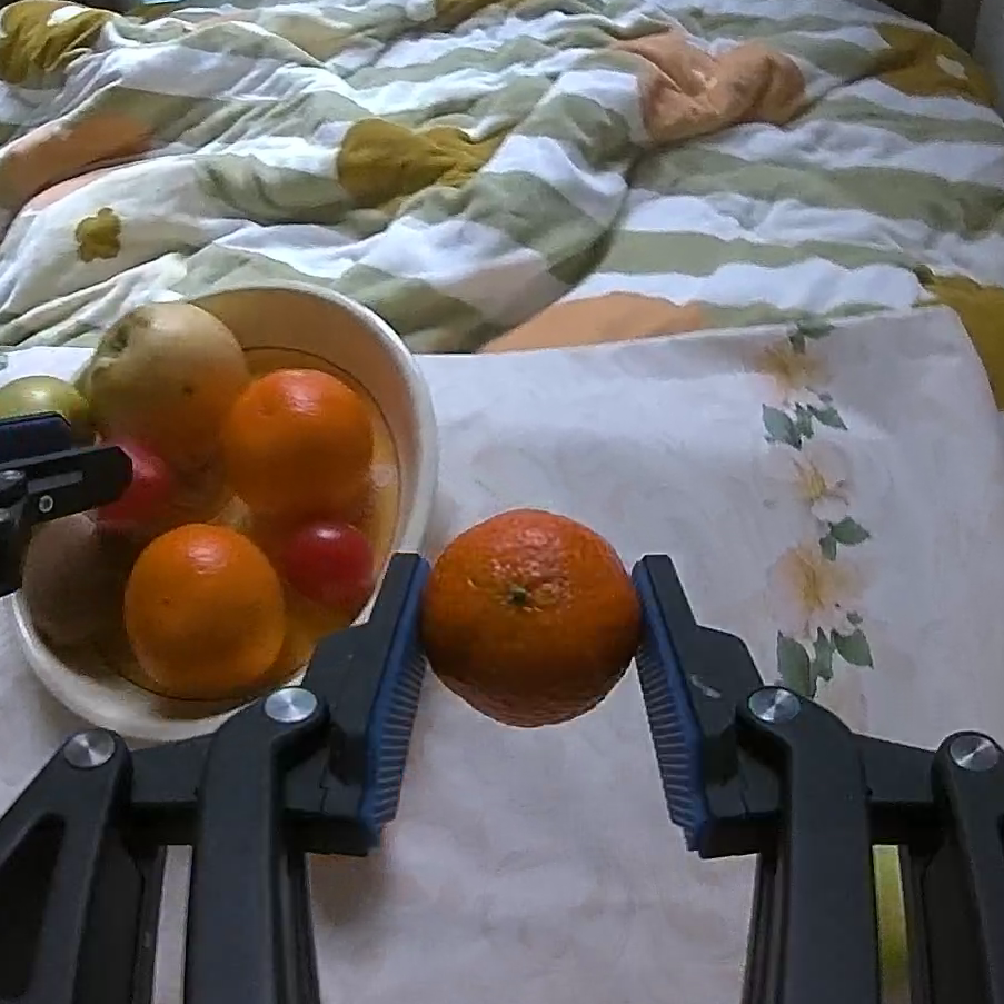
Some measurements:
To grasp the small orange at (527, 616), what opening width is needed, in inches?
It measures about 1.3in.
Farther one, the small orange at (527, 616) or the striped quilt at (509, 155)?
The striped quilt is more distant.
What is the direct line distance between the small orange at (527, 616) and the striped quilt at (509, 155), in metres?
The distance is about 0.549m.
